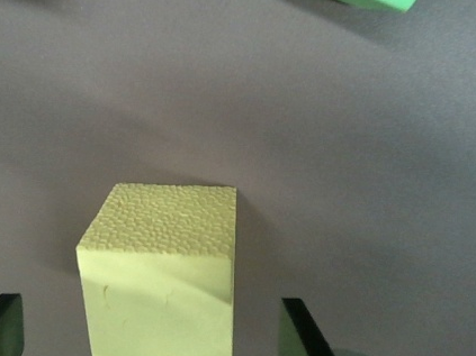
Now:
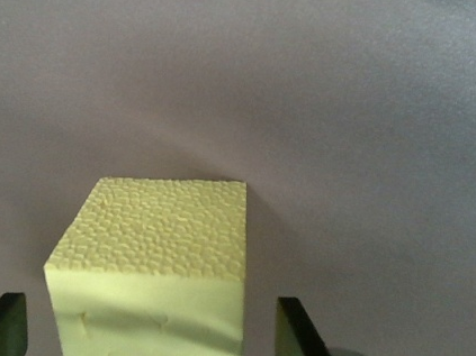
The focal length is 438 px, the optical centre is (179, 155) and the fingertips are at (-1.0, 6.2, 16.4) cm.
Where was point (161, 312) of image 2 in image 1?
[167, 285]
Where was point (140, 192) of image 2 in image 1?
[149, 194]
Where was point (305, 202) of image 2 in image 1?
[285, 205]
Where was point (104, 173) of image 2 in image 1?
[119, 179]
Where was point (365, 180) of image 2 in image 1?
[334, 186]
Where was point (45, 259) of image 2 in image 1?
[76, 243]
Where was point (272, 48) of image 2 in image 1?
[257, 80]
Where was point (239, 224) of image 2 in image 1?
[229, 218]
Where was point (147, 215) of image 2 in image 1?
[156, 211]
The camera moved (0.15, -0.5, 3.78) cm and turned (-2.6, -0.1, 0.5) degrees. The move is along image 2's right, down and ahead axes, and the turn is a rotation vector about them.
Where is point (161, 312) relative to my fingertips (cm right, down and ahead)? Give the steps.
Same point in image 1: (167, 285)
Lens distortion: small
Without the rotation = (167, 285) rotated by (2.6, 0.1, -0.5) degrees = (169, 264)
Disparity in y = 264 - 312 = -48 px
Pixels from centre = 264 - 155 = 109 px
Depth = (focal length * move down - pixels from centre * move ahead) / disparity = (438 * (-0.5) - 109 * 3.78) / (-48) = (-219 - 412.02) / (-48) = -631.02 / (-48) = 13.1 cm
Right of the camera = (x - centre x) * depth / focal length = (161 - 179) * 13.1 / 438 = -0.5 cm
Down from the camera = (y - centre y) * depth / focal length = (312 - 155) * 13.1 / 438 = 4.7 cm
From the fingertips = (right, down, depth) - fingertips = (-0.5, 4.7, 13.1) - (-1.0, 6.2, 16.4) = (0.5, -1.5, -3.3) cm
If I closed now, would that point be between the fingertips? maybe
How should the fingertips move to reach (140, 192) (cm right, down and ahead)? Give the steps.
Same point in image 1: (149, 194)
Lens distortion: small
Without the rotation = (149, 194) rotated by (2.6, 0.1, -0.5) degrees = (150, 174)
Disparity in y = 174 - 192 = -18 px
Pixels from centre = 174 - 155 = 19 px
Depth = (focal length * move down - pixels from centre * move ahead) / disparity = (438 * (-0.5) - 19 * 3.78) / (-18) = (-219 - 71.82) / (-18) = -290.82 / (-18) = 16.2 cm
Right of the camera = (x - centre x) * depth / focal length = (140 - 179) * 16.2 / 438 = -1.4 cm
Down from the camera = (y - centre y) * depth / focal length = (192 - 155) * 16.2 / 438 = 1.4 cm
From the fingertips = (right, down, depth) - fingertips = (-1.4, 1.4, 16.2) - (-1.0, 6.2, 16.4) = (-0.4, -4.8, -0.2) cm
If I closed now, would that point be between the fingertips? no
